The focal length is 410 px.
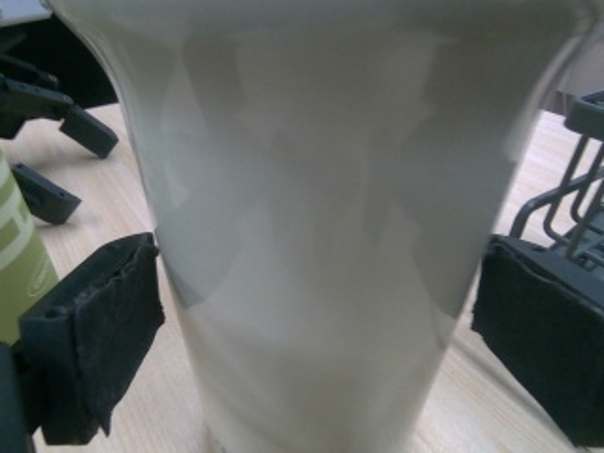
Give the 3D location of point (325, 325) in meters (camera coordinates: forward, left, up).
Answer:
(0.070, -0.004, -0.017)

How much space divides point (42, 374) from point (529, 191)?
31.1 centimetres

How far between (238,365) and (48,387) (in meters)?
0.033

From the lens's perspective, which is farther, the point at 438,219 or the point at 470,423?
the point at 470,423

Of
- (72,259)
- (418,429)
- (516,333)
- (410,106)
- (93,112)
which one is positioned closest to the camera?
(410,106)

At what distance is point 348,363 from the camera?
0.291ft

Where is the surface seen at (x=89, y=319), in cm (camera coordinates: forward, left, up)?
(6.4, 3.4, -1.5)

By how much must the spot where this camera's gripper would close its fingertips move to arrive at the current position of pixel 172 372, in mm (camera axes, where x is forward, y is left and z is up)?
(57, 57, -55)

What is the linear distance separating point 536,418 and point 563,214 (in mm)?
160

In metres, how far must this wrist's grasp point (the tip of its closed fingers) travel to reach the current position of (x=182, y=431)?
0.092

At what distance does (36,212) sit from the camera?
23.9 cm

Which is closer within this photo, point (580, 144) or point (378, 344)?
point (378, 344)

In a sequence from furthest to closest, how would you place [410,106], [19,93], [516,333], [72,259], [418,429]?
[19,93] > [72,259] > [418,429] > [516,333] > [410,106]

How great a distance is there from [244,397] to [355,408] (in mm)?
30

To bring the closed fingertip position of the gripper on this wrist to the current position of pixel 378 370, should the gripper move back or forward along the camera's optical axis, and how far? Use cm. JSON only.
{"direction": "back", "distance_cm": 1.9}

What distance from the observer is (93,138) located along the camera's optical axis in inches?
12.49

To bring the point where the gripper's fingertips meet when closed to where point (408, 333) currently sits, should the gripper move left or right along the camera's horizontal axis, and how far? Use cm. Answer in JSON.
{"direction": "right", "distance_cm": 2.0}

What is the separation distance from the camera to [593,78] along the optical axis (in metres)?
1.249

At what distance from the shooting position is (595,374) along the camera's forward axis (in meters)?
0.067

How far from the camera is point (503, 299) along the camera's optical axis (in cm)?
8.6

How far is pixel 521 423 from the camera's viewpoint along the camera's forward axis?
15.8 centimetres

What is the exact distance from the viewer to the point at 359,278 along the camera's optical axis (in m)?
0.064

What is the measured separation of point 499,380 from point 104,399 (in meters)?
0.158

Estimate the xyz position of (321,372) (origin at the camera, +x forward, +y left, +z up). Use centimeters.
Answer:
(8.4, -0.4, -3.0)

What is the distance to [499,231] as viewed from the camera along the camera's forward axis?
25.6 centimetres

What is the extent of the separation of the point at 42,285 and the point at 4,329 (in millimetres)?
21

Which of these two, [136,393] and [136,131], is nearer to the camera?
[136,131]
